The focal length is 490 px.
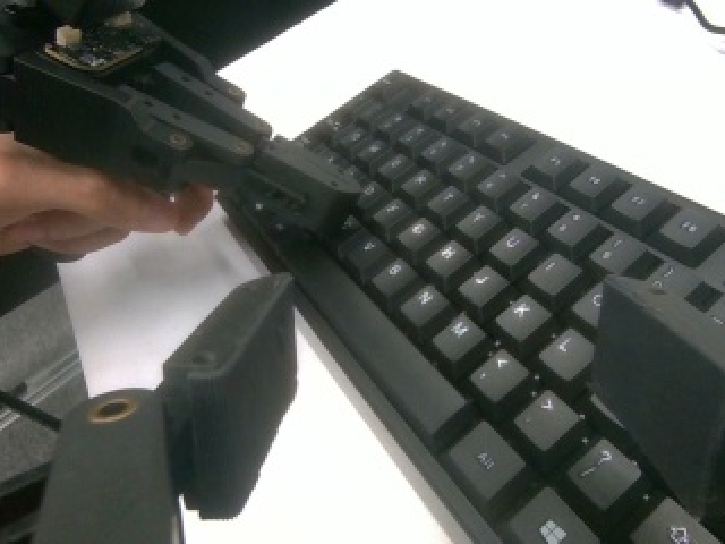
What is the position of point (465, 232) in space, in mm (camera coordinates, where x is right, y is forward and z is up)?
(39, 183, 15)

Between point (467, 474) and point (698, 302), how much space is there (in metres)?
0.09

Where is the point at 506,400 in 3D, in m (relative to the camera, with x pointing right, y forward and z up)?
(0.042, 0.140, -0.037)

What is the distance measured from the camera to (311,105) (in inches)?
12.93

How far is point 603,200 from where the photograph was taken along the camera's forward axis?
0.564 ft

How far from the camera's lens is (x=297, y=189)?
199mm

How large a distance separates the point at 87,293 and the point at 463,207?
0.21 m

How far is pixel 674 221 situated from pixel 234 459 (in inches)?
6.01

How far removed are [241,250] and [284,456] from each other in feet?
0.38

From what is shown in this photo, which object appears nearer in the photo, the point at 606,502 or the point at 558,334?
the point at 606,502

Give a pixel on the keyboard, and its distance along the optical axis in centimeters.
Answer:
[510, 227], 18.1 centimeters

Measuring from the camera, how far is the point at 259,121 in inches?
8.18

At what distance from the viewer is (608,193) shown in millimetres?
172

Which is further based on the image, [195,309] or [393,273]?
[195,309]

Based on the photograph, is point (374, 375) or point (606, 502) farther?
point (374, 375)

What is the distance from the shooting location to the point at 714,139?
0.20 m

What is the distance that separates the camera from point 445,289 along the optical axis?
175mm

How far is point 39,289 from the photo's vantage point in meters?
1.27
